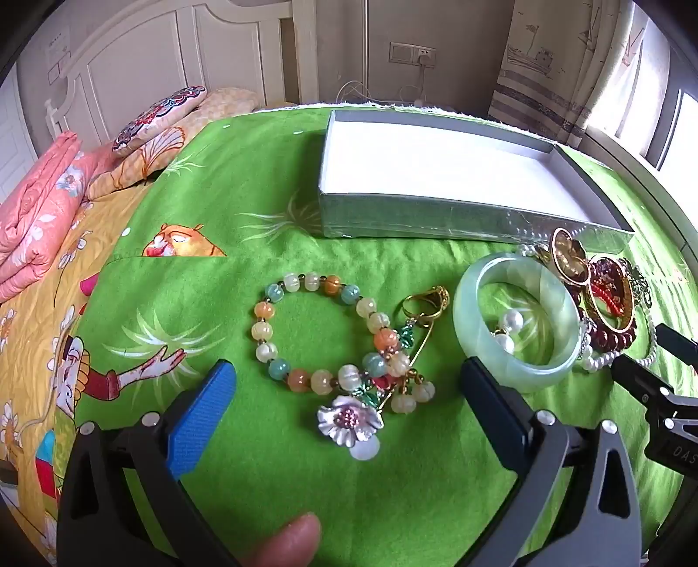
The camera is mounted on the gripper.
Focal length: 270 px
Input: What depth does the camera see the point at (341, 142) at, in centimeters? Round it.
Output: 23 centimeters
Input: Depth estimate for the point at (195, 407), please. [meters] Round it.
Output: 0.07 meters
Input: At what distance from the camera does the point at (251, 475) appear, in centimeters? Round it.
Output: 9 centimeters
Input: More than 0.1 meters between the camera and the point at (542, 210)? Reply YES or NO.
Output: YES
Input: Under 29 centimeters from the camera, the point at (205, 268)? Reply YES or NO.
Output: YES
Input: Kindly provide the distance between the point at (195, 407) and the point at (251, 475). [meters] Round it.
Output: 0.04 meters
